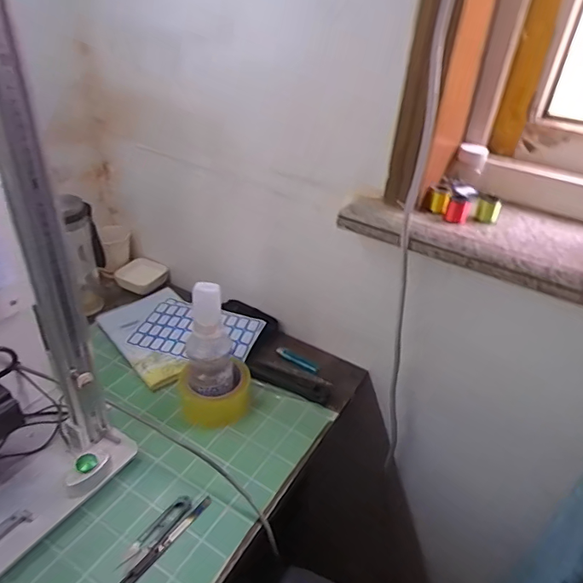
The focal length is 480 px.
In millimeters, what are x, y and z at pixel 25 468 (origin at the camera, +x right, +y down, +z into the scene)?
(-321, 214, 584)

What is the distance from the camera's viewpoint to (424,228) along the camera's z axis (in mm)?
587

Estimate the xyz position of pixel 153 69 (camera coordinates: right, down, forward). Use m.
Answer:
(-0.258, -0.416, 0.905)

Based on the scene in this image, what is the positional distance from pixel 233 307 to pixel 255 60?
1.358 feet

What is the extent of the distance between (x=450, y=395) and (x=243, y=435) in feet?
1.070

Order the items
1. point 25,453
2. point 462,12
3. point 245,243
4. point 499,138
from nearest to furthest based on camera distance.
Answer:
point 462,12 → point 25,453 → point 499,138 → point 245,243

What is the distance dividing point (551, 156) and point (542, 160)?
11mm

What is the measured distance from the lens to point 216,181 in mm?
849

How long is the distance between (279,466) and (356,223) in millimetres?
332

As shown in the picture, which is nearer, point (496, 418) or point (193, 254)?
point (496, 418)

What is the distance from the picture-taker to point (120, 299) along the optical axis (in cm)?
92.1

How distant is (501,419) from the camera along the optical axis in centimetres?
71.8

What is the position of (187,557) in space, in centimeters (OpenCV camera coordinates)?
(-11.3, 29.1, 52.8)

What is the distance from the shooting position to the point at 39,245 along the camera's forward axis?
47.2cm

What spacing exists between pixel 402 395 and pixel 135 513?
1.417ft

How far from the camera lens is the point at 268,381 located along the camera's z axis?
0.744 meters

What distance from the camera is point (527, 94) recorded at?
2.154 ft

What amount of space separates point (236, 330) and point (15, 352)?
0.325m

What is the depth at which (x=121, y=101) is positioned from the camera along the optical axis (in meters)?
0.873

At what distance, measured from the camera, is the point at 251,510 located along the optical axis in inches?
22.69

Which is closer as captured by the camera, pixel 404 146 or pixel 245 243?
pixel 404 146

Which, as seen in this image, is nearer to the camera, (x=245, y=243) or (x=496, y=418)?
(x=496, y=418)

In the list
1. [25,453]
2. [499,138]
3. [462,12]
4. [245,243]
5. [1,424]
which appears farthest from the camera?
[245,243]
